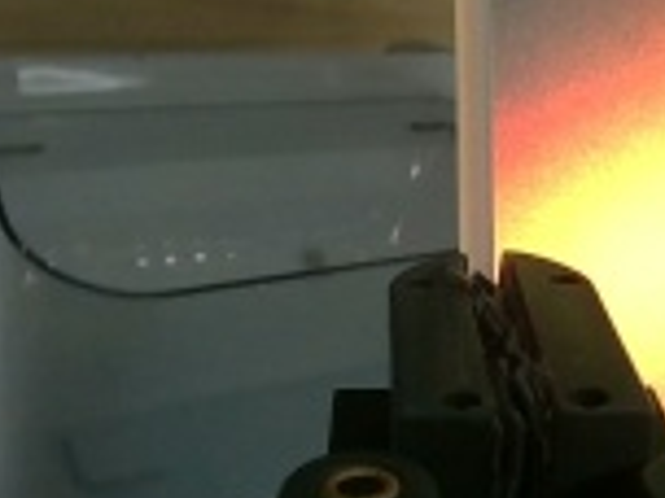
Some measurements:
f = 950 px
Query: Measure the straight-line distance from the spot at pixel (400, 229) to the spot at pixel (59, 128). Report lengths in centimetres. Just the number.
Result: 12.0
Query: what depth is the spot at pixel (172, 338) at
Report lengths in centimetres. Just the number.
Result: 16.7
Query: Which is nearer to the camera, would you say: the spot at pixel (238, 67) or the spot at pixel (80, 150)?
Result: spot at pixel (80, 150)
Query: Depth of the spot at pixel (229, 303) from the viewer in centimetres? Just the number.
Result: 16.5
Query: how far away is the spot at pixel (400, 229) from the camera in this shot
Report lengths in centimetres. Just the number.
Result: 33.6
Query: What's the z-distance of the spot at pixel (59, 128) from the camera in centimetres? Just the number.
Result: 32.3
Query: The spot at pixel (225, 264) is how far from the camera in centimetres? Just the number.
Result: 30.1
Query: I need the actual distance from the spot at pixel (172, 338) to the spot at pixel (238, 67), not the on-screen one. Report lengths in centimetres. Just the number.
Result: 22.6
